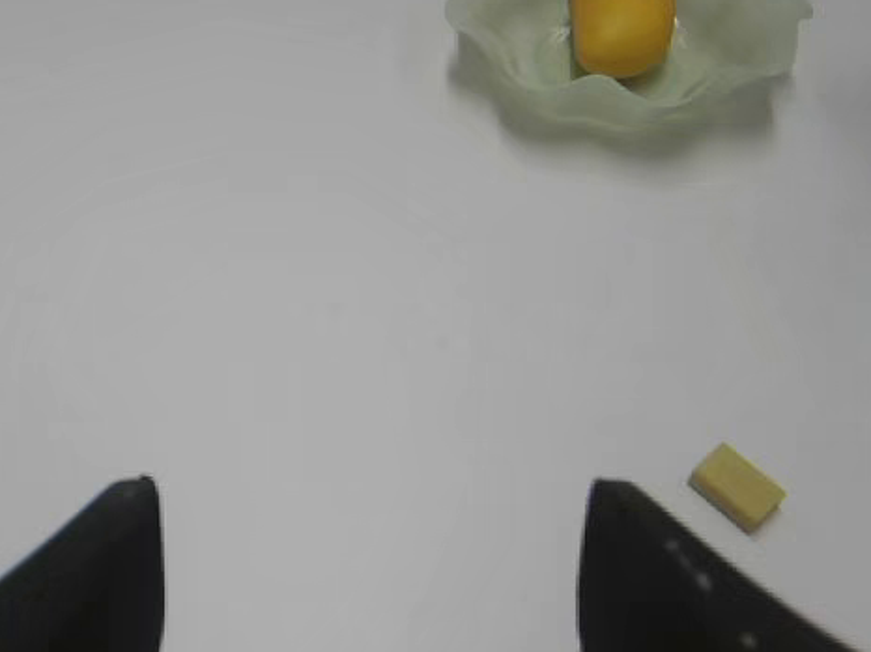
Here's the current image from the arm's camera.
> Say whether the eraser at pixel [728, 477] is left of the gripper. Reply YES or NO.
NO
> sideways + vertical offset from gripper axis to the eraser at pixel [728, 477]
right: 0.154 meters, down: 0.131 meters
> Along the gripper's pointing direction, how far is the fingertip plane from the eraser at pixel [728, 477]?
0.234 meters
